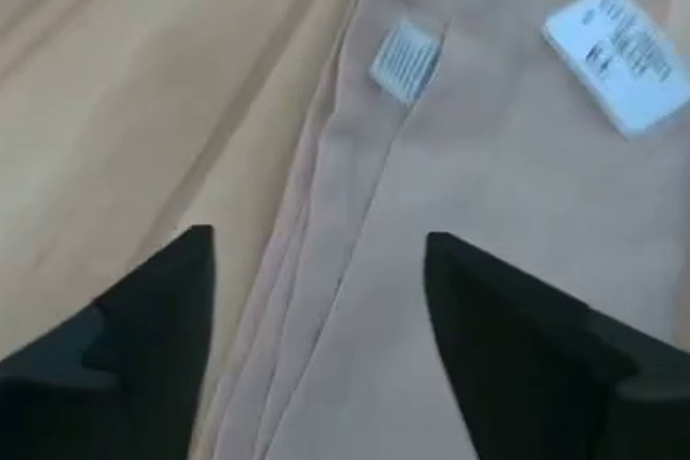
The sideways correction needed to align the end effector with the white tag @ column 606, row 39 is 122 mm right.
The sideways correction needed to align the end effector with the towel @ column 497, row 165 is 70 mm right.
The along-axis distance from the fingertips to the white tag @ column 606, row 39 works out to 135 mm.
